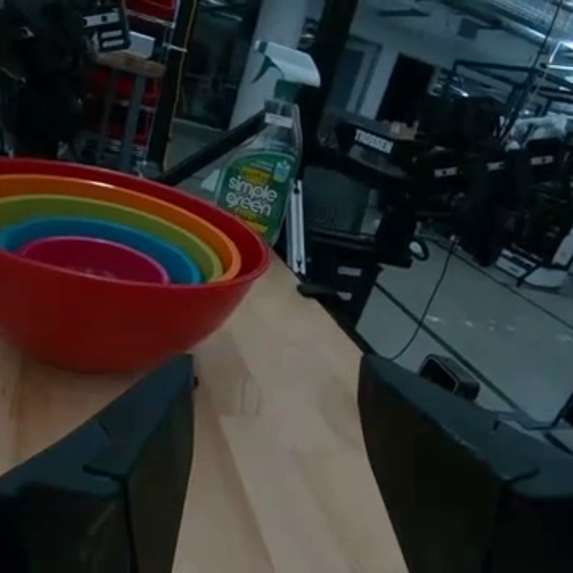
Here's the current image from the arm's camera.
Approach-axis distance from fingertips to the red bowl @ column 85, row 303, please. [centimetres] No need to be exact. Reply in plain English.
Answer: The along-axis distance from the fingertips to the red bowl @ column 85, row 303 works out to 18 cm.
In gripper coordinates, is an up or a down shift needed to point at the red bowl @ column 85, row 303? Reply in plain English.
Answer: In the end effector's frame, the vertical direction toward the red bowl @ column 85, row 303 is down.
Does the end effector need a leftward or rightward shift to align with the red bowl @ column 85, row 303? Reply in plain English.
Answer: To bring the tool in line with the red bowl @ column 85, row 303, nudge it left.
